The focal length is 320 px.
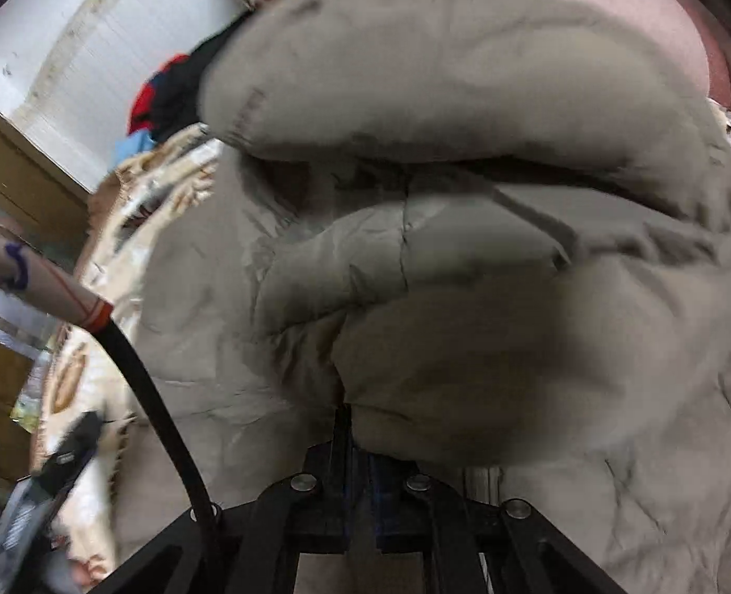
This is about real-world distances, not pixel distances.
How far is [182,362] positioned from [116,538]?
0.701 ft

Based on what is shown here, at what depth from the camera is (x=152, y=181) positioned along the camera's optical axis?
0.45 m

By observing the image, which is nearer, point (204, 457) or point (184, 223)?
point (204, 457)

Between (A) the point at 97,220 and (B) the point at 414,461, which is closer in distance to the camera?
(B) the point at 414,461

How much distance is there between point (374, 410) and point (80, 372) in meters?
0.47

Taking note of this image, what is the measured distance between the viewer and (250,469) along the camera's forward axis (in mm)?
144

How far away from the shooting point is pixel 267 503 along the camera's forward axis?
60mm

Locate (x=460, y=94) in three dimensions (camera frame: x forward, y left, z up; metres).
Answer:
(0.068, -0.024, 0.052)

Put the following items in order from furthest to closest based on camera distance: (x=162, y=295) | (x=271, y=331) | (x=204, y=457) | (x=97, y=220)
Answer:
(x=97, y=220), (x=162, y=295), (x=204, y=457), (x=271, y=331)

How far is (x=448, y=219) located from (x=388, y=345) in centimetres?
4.3

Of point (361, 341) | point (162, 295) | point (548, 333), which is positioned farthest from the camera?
point (162, 295)

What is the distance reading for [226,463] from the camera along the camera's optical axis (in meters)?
0.15

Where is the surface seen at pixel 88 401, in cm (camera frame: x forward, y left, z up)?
(27.5, 34.9, -11.9)

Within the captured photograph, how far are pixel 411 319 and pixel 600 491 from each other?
0.355ft

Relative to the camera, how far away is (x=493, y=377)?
2.93 inches

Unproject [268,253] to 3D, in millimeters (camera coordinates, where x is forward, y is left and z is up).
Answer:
(124, 38, 18)

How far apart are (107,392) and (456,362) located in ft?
1.21

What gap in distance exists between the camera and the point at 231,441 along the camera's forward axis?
156mm

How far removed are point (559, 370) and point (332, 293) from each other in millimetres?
75

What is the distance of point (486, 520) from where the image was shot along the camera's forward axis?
2.28 inches

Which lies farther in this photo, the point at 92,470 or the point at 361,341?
the point at 92,470

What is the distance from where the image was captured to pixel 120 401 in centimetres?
24.5

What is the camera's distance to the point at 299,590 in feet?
0.34
